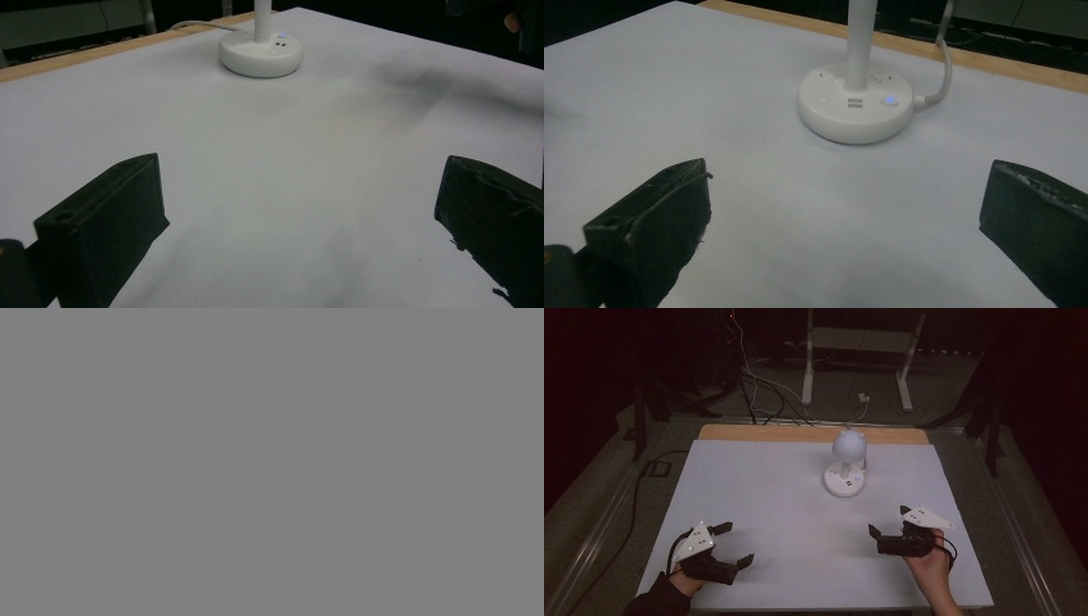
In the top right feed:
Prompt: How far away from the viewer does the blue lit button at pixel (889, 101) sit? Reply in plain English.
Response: The camera is separated from the blue lit button at pixel (889, 101) by 0.260 metres.

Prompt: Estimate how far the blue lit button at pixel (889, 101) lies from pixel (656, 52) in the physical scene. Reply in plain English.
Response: As the crow flies, pixel (656, 52) to the blue lit button at pixel (889, 101) is 0.356 metres.

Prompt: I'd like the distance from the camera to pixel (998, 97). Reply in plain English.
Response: In camera coordinates, pixel (998, 97) has a depth of 0.318 metres.

